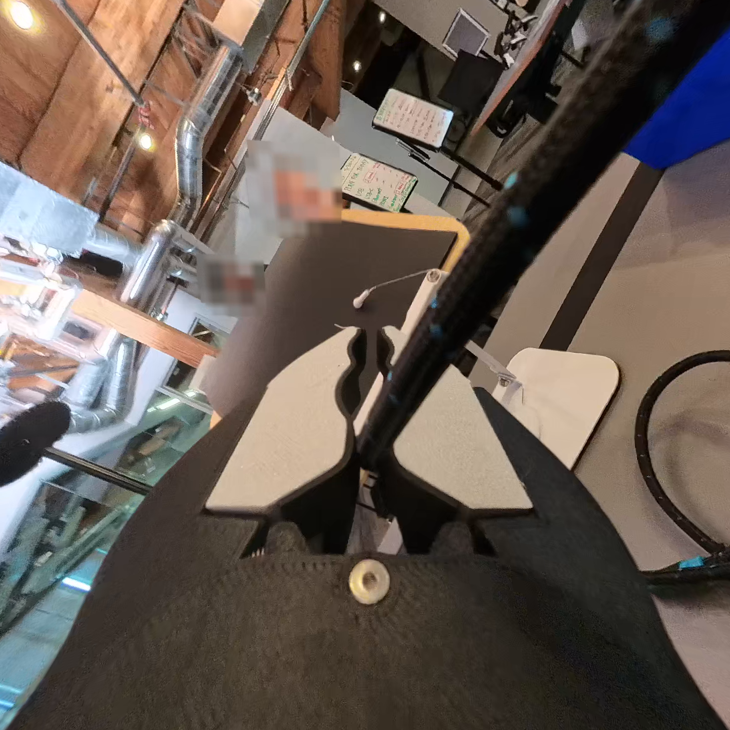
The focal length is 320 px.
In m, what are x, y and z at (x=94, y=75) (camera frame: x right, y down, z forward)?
(-1.924, -2.076, 2.299)

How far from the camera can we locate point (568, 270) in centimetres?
40.9

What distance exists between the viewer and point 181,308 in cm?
372.5

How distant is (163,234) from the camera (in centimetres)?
265.0

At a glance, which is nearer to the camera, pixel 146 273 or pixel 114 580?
pixel 114 580

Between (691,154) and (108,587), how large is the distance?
1.651ft

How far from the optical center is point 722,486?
18.1 cm

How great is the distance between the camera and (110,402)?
127.60 inches

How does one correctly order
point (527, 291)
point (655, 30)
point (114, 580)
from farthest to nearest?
point (527, 291)
point (114, 580)
point (655, 30)

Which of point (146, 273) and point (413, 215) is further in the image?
point (146, 273)

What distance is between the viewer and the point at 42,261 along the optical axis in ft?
7.050

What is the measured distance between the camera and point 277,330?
0.408 m

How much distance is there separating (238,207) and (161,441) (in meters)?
3.542

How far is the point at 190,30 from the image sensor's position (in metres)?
3.058

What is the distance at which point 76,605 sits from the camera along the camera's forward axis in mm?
4598

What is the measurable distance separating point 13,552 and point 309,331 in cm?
486.4

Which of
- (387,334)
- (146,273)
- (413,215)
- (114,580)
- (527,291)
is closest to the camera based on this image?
(114,580)

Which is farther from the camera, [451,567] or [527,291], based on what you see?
[527,291]

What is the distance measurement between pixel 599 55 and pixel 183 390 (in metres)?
4.773

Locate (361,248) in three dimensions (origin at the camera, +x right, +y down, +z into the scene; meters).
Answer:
(-0.003, -0.135, 0.367)

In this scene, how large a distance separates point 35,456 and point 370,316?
6.384 ft

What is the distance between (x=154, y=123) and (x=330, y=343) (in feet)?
14.749

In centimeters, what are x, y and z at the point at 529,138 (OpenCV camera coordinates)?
(180.2, -247.5, 340.2)
